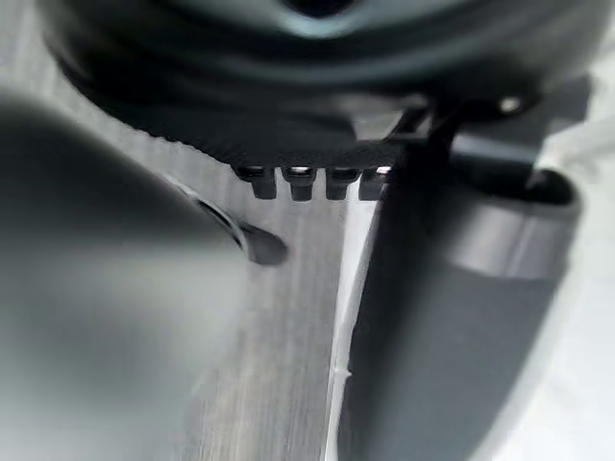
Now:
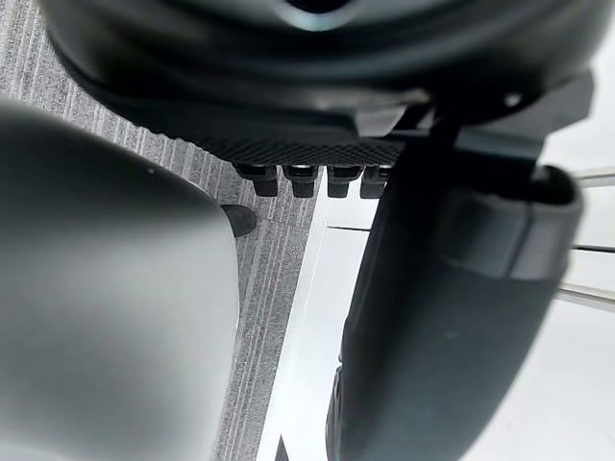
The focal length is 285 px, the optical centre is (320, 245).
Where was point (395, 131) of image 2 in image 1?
on the gripper
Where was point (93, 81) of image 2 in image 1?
on the gripper
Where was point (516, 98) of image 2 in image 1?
on the gripper
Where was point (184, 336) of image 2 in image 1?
hidden
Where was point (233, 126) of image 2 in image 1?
on the gripper
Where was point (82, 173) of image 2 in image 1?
on the gripper
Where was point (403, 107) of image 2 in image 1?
on the gripper
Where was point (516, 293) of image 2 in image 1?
on the gripper
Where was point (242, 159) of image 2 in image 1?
on the gripper
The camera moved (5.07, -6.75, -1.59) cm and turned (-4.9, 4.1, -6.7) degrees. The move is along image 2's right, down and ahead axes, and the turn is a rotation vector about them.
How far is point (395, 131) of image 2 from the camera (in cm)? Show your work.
Same point in image 1: it moves with the camera, so can't triangulate
Estimated depth ≈ 5.3 cm
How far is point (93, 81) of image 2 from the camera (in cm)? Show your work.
Same point in image 1: it moves with the camera, so can't triangulate
Estimated depth ≈ 5.0 cm
